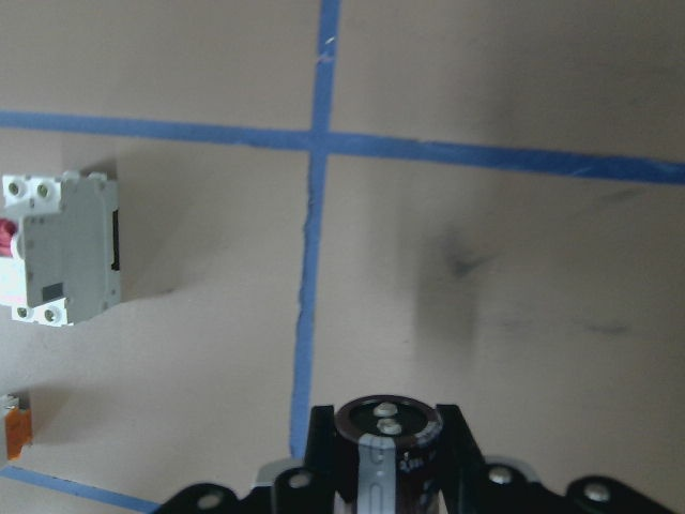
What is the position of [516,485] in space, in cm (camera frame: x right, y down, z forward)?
(3.8, 5.1, 11.0)

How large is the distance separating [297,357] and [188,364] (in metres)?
0.067

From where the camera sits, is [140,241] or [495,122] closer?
[495,122]

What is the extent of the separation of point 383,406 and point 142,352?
196 mm

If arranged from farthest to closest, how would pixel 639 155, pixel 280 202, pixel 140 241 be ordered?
pixel 140 241 → pixel 280 202 → pixel 639 155

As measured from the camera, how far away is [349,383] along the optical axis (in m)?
0.269

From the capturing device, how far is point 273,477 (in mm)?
119

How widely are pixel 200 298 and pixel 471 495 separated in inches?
8.00

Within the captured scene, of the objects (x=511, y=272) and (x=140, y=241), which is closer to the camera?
(x=511, y=272)

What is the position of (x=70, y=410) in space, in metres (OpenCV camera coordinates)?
(-0.176, 0.098, 0.314)

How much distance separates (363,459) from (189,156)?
194mm

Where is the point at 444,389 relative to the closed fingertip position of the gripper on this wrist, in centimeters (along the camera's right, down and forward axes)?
(3.9, 1.1, 9.7)

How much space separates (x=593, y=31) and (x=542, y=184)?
0.223 ft

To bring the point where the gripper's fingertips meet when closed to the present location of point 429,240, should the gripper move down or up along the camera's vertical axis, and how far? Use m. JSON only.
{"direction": "up", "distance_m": 0.066}

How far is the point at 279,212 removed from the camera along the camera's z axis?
259 millimetres

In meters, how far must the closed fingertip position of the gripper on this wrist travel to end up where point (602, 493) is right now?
0.072

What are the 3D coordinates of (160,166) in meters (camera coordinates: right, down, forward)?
(-0.102, -0.049, 0.269)

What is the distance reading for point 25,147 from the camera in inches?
11.28

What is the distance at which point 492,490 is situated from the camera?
4.23 inches

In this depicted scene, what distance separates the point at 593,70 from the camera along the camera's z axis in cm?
21.6

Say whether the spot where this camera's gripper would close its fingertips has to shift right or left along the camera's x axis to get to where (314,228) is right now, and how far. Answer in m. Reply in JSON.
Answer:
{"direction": "left", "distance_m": 0.029}

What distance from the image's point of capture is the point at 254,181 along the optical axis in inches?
10.21

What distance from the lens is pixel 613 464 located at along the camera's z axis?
0.806 ft

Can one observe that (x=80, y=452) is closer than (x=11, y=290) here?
No

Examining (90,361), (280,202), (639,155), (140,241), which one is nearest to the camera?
(639,155)

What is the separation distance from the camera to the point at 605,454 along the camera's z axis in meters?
0.246

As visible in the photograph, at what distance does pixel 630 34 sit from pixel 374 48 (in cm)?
11.1
